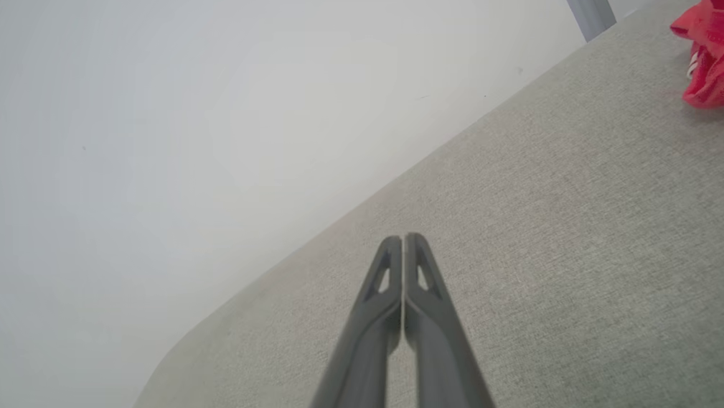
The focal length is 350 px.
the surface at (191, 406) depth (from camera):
45 cm.
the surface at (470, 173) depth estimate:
34 cm.
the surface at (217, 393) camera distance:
42 cm.
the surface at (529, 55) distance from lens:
54 cm.
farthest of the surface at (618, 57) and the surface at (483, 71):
The surface at (483, 71).
